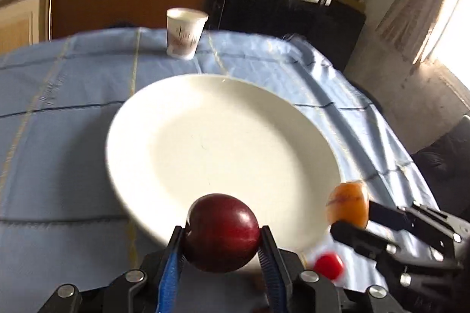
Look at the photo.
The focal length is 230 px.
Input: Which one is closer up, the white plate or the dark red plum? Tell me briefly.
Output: Pretty sure it's the dark red plum.
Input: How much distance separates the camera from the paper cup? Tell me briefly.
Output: I'd estimate 0.344 m.
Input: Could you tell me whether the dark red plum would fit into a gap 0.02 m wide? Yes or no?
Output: No.
